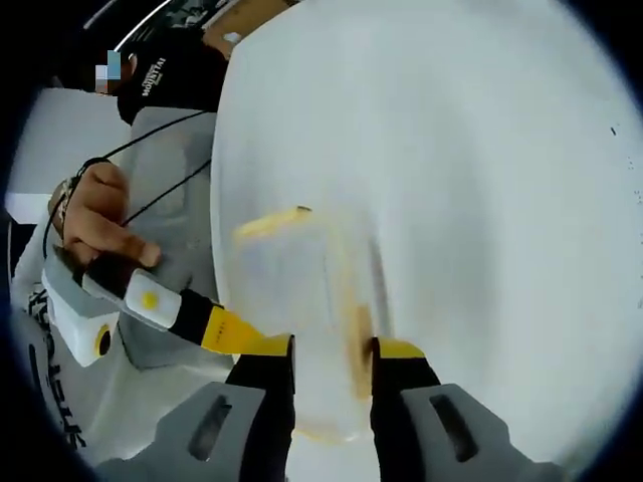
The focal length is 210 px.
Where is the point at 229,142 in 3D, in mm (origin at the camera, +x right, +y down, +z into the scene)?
(-155, -160, 278)

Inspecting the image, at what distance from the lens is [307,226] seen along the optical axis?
0.678 feet

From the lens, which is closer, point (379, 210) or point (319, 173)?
point (379, 210)

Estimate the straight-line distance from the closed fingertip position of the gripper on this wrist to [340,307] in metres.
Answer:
0.063

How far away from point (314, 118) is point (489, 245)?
0.689 feet

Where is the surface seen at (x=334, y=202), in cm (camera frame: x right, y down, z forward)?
(0.4, -3.9, 19.4)

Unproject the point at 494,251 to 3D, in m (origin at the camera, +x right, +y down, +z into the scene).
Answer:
(0.128, 0.005, 0.129)

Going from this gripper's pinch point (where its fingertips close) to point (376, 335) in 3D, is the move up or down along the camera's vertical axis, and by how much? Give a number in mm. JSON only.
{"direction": "down", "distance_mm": 26}

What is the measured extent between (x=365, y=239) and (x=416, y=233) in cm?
4.4

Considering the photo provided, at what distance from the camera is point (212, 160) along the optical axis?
30.0cm

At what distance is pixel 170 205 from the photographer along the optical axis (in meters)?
0.273

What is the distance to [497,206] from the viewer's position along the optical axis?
0.416 ft

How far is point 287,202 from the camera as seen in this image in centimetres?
21.9

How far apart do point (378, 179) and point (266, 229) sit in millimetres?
133

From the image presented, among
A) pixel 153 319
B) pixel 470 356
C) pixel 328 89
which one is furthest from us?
pixel 328 89

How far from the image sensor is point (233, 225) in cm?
26.2

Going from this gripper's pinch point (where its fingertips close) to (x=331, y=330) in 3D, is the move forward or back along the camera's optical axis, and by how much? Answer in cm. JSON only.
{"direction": "forward", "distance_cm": 6.7}

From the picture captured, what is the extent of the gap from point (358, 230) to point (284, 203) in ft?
0.288

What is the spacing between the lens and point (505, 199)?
123mm

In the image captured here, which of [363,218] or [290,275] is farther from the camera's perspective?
[290,275]

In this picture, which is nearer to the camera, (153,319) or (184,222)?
(153,319)

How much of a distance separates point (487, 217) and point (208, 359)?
0.393m

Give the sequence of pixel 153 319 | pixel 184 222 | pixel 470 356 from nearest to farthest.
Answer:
1. pixel 153 319
2. pixel 470 356
3. pixel 184 222

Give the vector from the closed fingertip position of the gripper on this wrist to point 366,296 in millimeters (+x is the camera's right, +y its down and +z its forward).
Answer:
(21, -10, 51)

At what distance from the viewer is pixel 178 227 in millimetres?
282

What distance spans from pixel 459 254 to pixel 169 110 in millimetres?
488

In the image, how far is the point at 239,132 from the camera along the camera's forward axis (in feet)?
0.876
